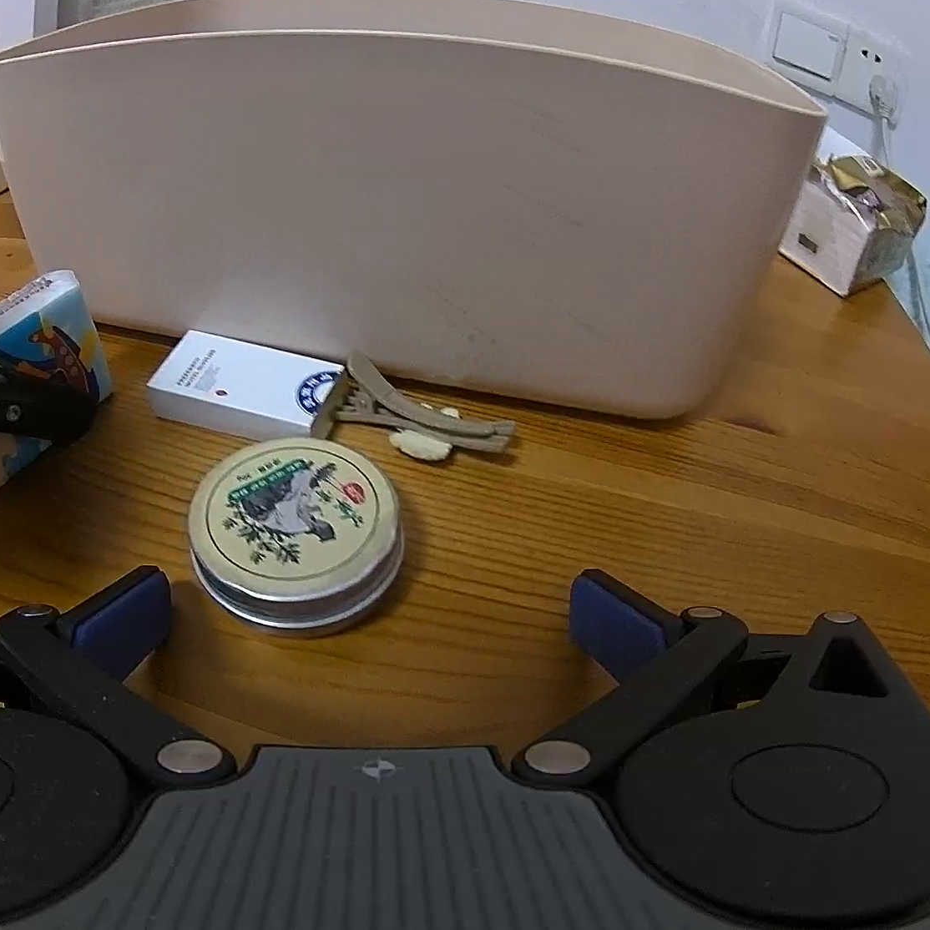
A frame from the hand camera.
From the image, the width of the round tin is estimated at 0.051 m.
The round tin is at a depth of 0.144 m.
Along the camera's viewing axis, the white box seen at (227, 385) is 0.195 m out.
